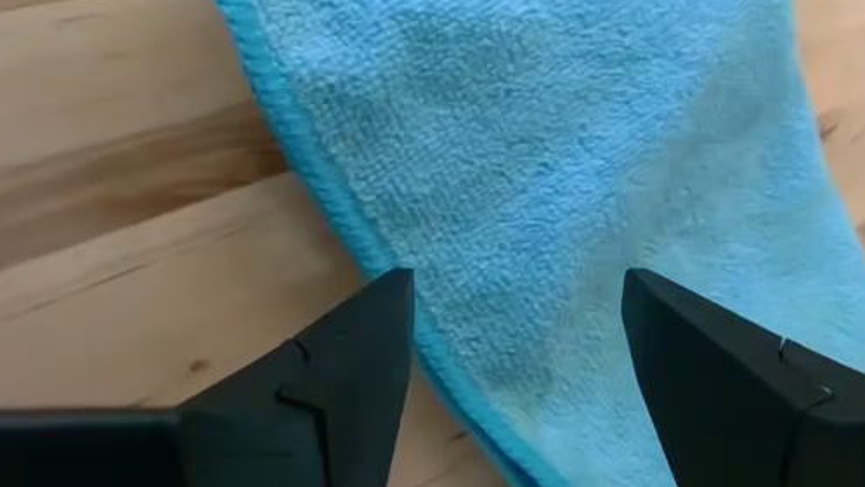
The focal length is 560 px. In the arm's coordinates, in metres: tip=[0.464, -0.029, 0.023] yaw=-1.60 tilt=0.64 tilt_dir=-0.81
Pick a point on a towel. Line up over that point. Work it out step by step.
Towel: at (560, 89)
Spot straight below the gripper: (484, 291)
Offset right in the picture ≈ 0.020 m
Offset up in the picture ≈ 0.048 m
Picture right, in the arm's axes = (cos(yaw), sin(yaw)) = (cos(-1.60), sin(-1.60)) = (-0.029, -1.000)
Picture up, in the arm's axes = (-sin(yaw), cos(yaw)) = (1.000, -0.029)
Move = offset right * picture right + offset up * picture up = 0.020 * (-0.029, -1.000) + 0.048 * (1.000, -0.029) = (0.047, -0.021) m
Target = tip + move = (0.464, -0.029) + (0.047, -0.021) = (0.511, -0.050) m
Length of the move = sqrt(0.047^2 + (-0.021)^2) = 0.051 m
Lined up before the move (within 0.02 m)? 0.051 >= 0.02, so no
